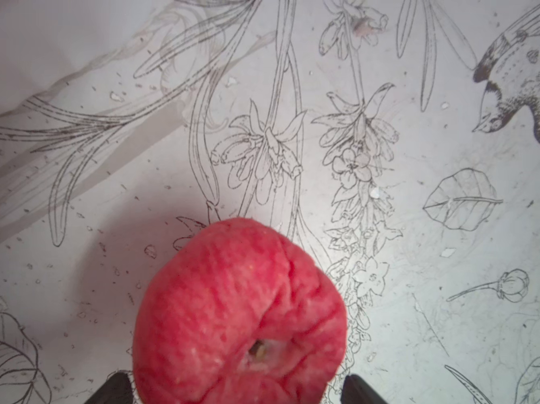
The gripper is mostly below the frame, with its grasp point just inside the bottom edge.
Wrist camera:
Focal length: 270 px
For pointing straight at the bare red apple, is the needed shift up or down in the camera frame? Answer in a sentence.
Seen from the hand camera, aiming at the bare red apple calls for a shift up.
